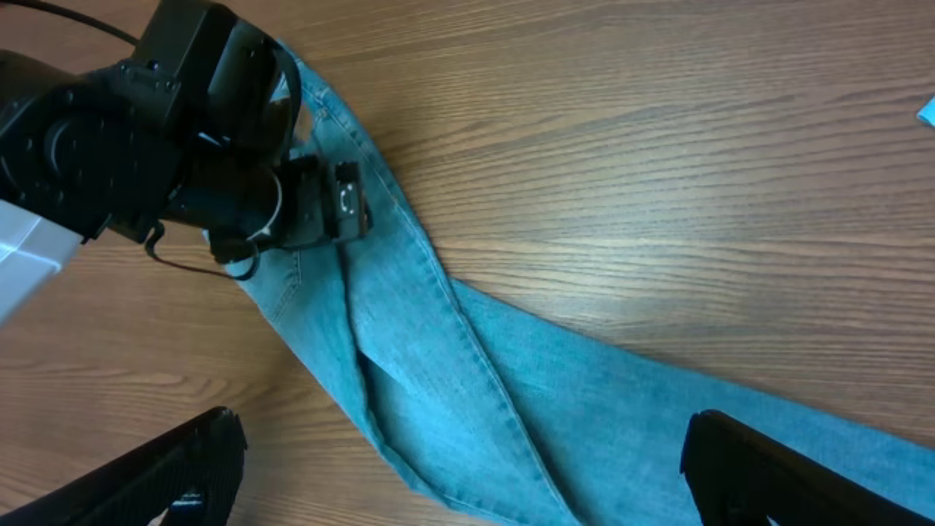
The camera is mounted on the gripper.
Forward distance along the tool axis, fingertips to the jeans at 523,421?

The remaining forward travel before the fingers are even with the jeans at 523,421 is 270 millimeters.

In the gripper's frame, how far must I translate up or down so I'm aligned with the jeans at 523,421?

In gripper coordinates, the vertical correction needed to align with the jeans at 523,421 is 250 millimeters down.

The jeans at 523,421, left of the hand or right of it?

For alignment with the jeans at 523,421, the direction of travel is right.

